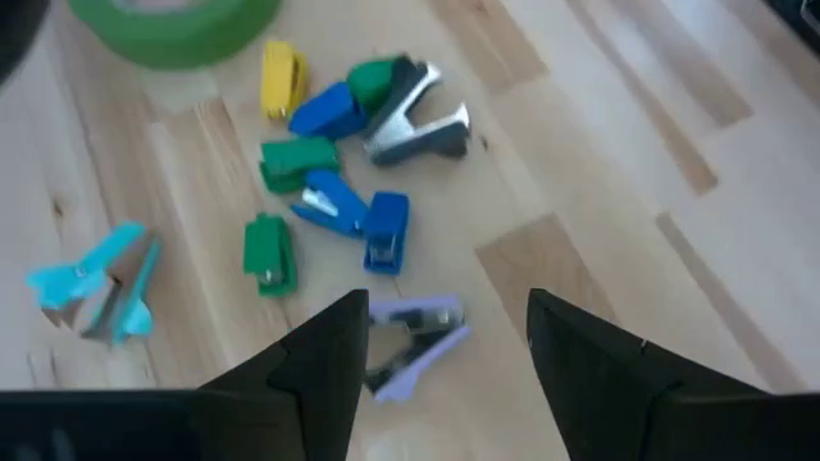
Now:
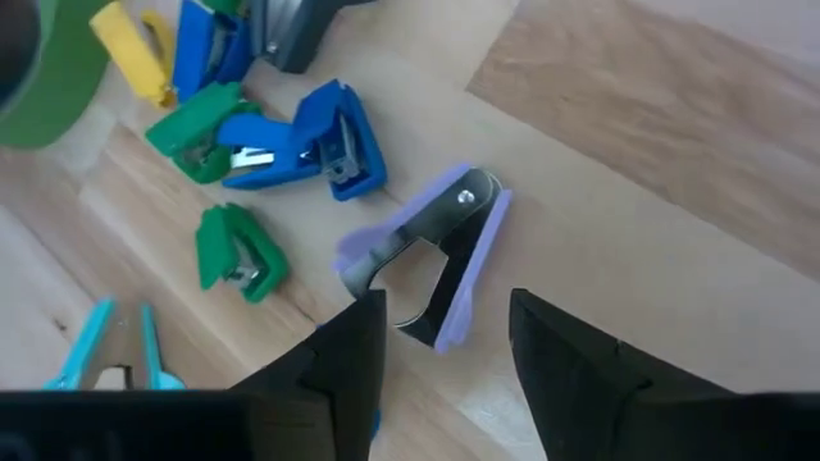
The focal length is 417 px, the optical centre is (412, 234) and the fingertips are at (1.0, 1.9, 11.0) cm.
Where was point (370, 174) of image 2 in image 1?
[394, 266]
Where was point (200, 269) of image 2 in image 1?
[244, 260]
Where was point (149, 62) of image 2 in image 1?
[286, 88]
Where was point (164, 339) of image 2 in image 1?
[155, 277]
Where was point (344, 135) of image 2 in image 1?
[393, 235]
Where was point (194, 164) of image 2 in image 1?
[275, 178]
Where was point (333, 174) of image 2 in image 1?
[374, 253]
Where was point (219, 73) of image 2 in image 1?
[328, 130]
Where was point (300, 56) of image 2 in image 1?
[387, 158]
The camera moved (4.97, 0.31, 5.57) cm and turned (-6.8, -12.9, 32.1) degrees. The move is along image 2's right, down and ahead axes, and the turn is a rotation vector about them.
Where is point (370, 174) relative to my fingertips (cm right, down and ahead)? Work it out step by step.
Match in image 1: (394, 266)
Lens distortion: small
Without the rotation = (394, 266) rotated by (6.8, 12.9, -32.1) degrees = (490, 198)
Disparity in x = 490 - 370 = 120 px
Pixels from centre = 490 - 412 = 78 px
Depth = (focal length × move right - pixels from centre × move ahead) / disparity = (417 × 4.97 - 78 × 5.57) / 120 = (2072.49 - 434.46) / 120 = 1638.03 / 120 = 13.7 cm
Right of the camera = (x - centre x) × depth / focal length = (370 - 412) × 13.7 / 417 = -1.4 cm
Down from the camera = (y - centre y) × depth / focal length = (174 - 234) × 13.7 / 417 = -2.0 cm
From the fingertips = (right, down, depth) - fingertips = (-1.4, -2.0, 13.7) - (1.0, 1.9, 11.0) = (-2.4, -3.9, 2.7) cm
Would the fingertips close on that exact spot? no
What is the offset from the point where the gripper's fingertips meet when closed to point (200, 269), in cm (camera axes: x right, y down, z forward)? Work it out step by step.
Match in image 1: (244, 260)
Lens distortion: small
Without the rotation = (244, 260) rotated by (6.8, 12.9, -32.1) degrees = (366, 268)
Disparity in x = 366 - 200 = 166 px
Pixels from centre = 366 - 412 = -46 px
Depth = (focal length × move right - pixels from centre × move ahead) / disparity = (417 × 4.97 - (-46) × 5.57) / 166 = (2072.49 - (-256.22)) / 166 = 2328.71 / 166 = 14.0 cm
Right of the camera = (x - centre x) × depth / focal length = (200 - 412) × 14.0 / 417 = -7.1 cm
Down from the camera = (y - centre y) × depth / focal length = (269 - 234) × 14.0 / 417 = 1.2 cm
From the fingertips = (right, down, depth) - fingertips = (-7.1, 1.2, 14.0) - (1.0, 1.9, 11.0) = (-8.1, -0.7, 3.0) cm
Would the fingertips close on that exact spot? no
